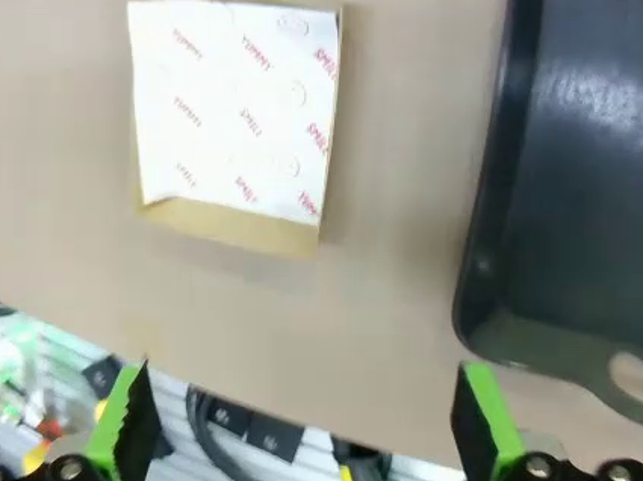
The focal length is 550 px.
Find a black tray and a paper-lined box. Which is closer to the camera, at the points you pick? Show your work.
Black tray: at (622, 236), depth ≈ 26.6 cm
Paper-lined box: at (236, 77), depth ≈ 32.4 cm
Depths: 26.6 < 32.4
Closer: black tray
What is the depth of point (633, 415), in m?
0.26
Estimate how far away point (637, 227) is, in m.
0.26
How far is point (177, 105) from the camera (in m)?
0.34
